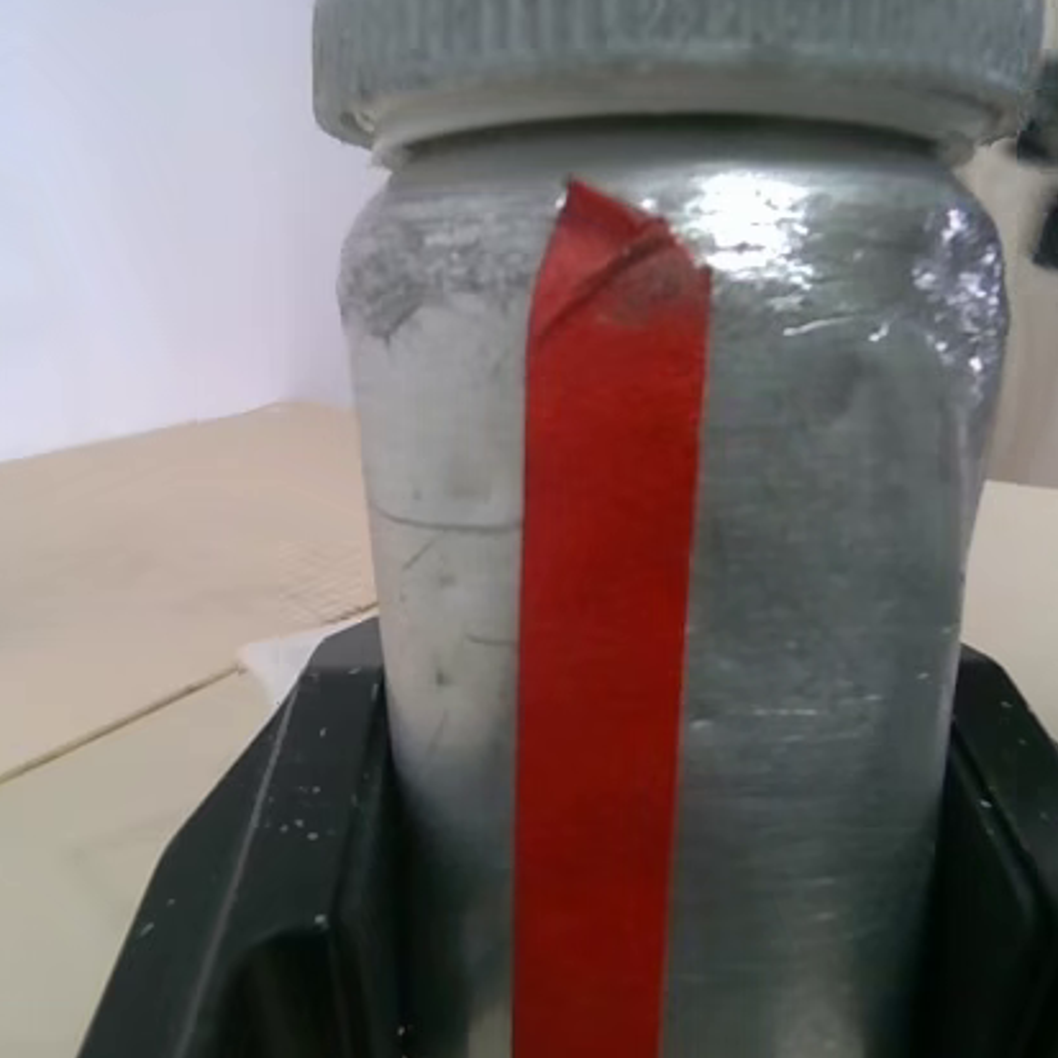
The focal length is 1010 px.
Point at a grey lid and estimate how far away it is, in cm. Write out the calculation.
Position in the image: (426, 49)
Endpoints: (316, 57), (1036, 57)
Size in the image = 1036 - 316 = 720 px
True size ~ 4.4 cm
Distance from the camera = focal length * true size / size in the image = 1010 * 4.4 / 720 = 6.2 cm
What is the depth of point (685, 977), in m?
0.06
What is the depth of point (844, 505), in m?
0.06
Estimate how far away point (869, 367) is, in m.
0.06
